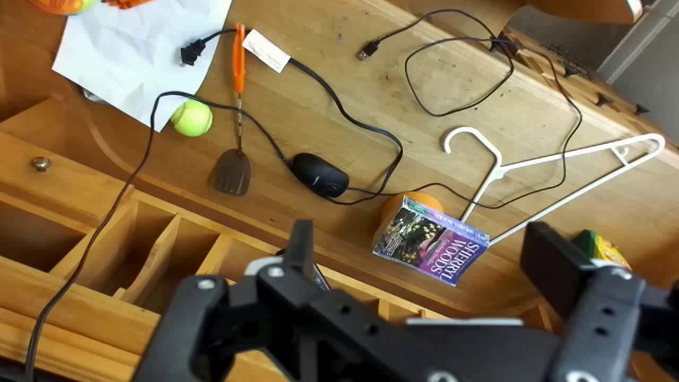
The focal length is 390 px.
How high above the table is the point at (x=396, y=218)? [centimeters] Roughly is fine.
8 cm
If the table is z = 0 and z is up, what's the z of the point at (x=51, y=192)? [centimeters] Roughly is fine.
20 cm
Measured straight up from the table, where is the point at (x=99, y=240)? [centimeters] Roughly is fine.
24 cm
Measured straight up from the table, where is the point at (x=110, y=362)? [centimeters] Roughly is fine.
39 cm
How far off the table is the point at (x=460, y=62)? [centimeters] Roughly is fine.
0 cm
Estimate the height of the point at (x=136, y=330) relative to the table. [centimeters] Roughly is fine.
36 cm
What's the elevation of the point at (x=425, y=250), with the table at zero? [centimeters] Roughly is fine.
8 cm
